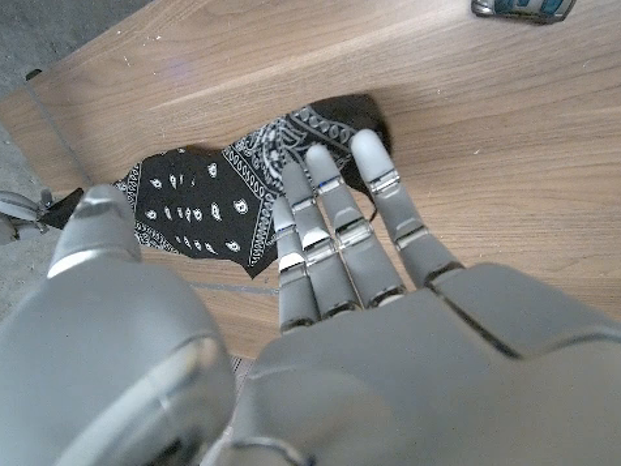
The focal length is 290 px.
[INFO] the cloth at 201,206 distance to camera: 37.2cm
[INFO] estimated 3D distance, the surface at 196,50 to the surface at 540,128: 41.5cm
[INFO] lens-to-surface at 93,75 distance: 49.6cm
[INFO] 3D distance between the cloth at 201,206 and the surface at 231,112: 14.0cm
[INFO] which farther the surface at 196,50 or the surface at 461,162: The surface at 196,50
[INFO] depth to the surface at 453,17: 27.4cm
